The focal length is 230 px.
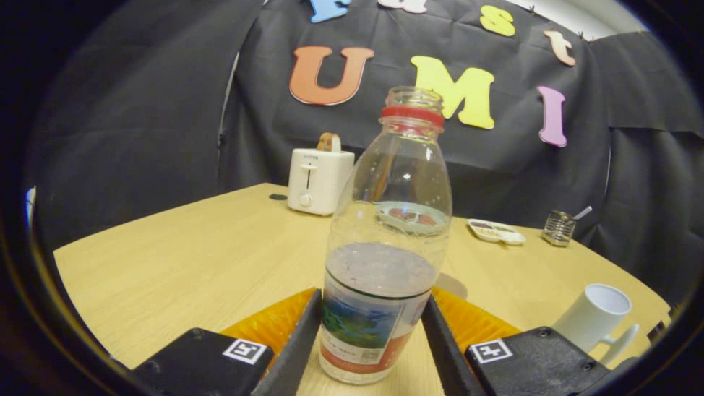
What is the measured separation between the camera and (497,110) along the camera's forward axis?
70.9 cm

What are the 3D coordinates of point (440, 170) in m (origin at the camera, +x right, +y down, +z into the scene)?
(0.041, -0.015, 0.101)

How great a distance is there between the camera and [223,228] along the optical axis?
404 millimetres

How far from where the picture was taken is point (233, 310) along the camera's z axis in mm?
195

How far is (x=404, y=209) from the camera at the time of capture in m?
0.096

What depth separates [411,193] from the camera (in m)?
0.096

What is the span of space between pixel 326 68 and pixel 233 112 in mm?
437

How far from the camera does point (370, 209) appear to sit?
3.94 inches

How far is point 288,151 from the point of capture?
2.763 ft

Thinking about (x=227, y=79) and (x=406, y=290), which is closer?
(x=406, y=290)

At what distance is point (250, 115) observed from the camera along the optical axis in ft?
2.702

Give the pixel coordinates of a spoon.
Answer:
(583,214)

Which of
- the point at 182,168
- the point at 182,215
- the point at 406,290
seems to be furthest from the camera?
the point at 182,168

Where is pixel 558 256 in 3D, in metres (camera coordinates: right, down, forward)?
(0.544, 0.186, 0.413)

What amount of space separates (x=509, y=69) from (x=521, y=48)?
0.204m

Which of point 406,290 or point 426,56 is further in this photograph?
point 426,56

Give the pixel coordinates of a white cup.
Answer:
(593,319)

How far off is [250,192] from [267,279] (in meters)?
0.502

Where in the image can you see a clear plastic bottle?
(384, 250)

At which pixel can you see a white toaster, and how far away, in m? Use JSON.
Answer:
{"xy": [317, 181], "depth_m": 0.546}

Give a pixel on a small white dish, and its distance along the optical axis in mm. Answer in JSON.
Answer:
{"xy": [496, 231], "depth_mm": 569}

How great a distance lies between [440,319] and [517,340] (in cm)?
4.6

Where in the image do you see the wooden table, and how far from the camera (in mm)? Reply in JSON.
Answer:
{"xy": [191, 264], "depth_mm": 254}
